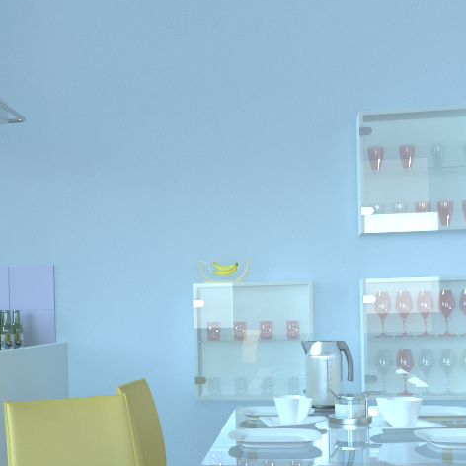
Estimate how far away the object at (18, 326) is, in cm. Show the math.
Endpoints: (16, 309), (18, 348)
True size ≈ 15.3 cm
Size in the image = √((18 − 16)² + (348 − 309)²) = 39 px
Focal length ≈ 880 px
Distance = focal length × true size / size in the image = 880 × 15.3 / 39 = 345.2 cm
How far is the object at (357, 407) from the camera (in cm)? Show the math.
Endpoints: (334, 409), (377, 410)
True size ≈ 12.3 cm
Size in the image = √((377 − 334)² + (410 − 409)²) = 43 px
Distance = focal length × true size / size in the image = 880 × 12.3 / 43 = 251.7 cm
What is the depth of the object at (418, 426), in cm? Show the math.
Endpoints: (370, 425), (446, 426)
True size ≈ 20.2 cm
Size in the image = √((446 − 370)² + (426 − 425)²) = 76 px
Distance = focal length × true size / size in the image = 880 × 20.2 / 76 = 233.9 cm
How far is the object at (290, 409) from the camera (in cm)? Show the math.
Endpoints: (274, 401), (311, 401)
True size ≈ 10.4 cm
Size in the image = 311 − 274 = 37 px
Distance = focal length × true size / size in the image = 880 × 10.4 / 37 = 247.4 cm
